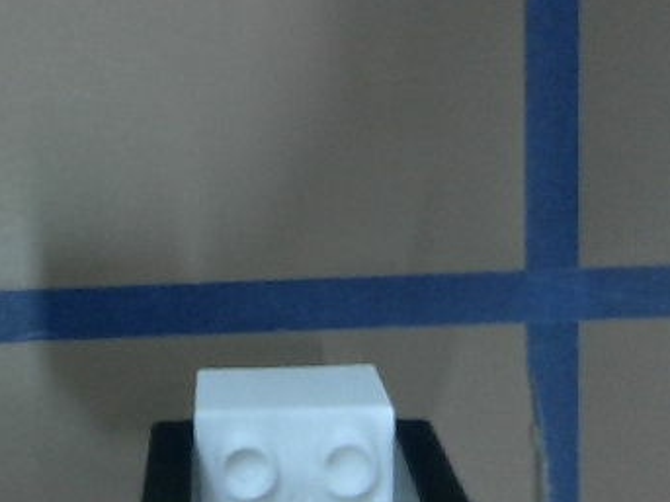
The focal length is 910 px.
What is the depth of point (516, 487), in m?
0.175
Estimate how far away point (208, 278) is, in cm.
16.9
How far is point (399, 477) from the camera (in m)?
0.145
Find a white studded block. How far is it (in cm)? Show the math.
Location: (295, 440)
Edges: (198, 482), (391, 482)
Span in the image = 391 − 198 = 193 px
Real span ≈ 3.0 cm
Depth = focal length × real span ÷ span in the image = 910 × 3.0 ÷ 193 = 14.1 cm
